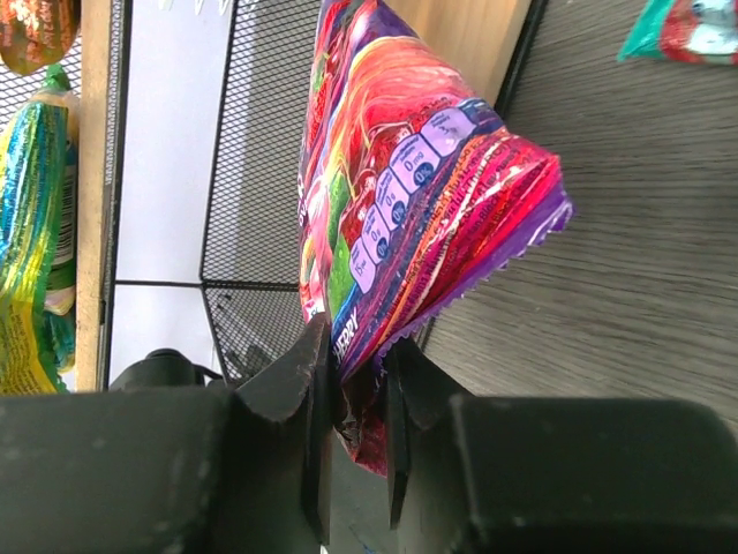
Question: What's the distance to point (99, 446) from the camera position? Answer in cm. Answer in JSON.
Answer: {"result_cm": 3.2}

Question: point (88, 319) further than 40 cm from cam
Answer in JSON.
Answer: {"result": false}

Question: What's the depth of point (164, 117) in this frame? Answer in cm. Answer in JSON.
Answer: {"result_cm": 60.3}

